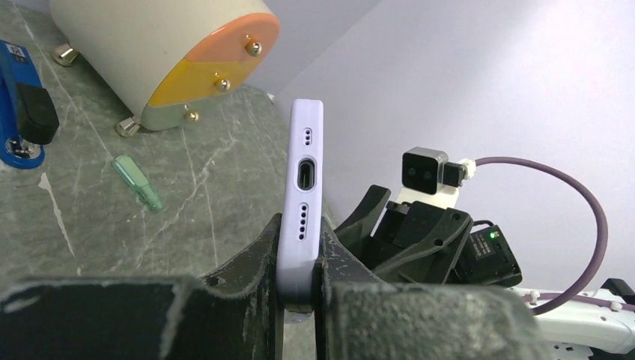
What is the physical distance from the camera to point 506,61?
2.338 feet

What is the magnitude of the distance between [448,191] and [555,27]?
603mm

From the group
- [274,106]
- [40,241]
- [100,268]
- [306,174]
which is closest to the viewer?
[306,174]

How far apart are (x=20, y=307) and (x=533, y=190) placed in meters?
0.835

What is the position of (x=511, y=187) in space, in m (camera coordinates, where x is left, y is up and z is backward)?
(-0.435, -0.011, -0.716)

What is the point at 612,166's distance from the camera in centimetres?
64.2

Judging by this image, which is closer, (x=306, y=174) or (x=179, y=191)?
(x=306, y=174)

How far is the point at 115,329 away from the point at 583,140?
2.800ft

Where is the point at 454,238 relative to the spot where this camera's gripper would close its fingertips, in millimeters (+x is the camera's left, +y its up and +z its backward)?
(-121, -29, -121)

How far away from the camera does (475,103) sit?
744mm

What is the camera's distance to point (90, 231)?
1.158 ft

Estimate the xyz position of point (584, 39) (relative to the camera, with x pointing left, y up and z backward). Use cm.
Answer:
(-54.6, 29.0, -65.2)

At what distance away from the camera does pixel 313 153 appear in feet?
0.358

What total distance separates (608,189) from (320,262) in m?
0.811

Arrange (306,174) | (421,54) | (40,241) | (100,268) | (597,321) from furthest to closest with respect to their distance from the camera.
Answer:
(421,54), (597,321), (100,268), (40,241), (306,174)

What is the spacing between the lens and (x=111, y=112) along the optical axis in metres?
0.463

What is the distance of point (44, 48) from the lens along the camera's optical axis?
434mm

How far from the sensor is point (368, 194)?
33.6 centimetres

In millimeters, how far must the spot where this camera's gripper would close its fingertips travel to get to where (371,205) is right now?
182

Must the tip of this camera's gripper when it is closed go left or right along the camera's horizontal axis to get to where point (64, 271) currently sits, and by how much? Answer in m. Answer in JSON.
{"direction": "left", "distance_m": 0.242}

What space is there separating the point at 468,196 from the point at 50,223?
0.762 metres

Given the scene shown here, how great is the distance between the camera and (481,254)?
0.336m

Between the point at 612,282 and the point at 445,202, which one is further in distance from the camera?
the point at 612,282

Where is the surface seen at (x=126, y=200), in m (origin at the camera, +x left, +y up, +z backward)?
(0.241, -0.024, -0.407)

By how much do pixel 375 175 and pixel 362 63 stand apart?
30.0cm

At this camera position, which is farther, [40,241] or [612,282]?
[612,282]

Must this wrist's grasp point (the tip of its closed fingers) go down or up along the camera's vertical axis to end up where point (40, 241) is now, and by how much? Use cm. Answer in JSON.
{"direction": "down", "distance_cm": 4.0}
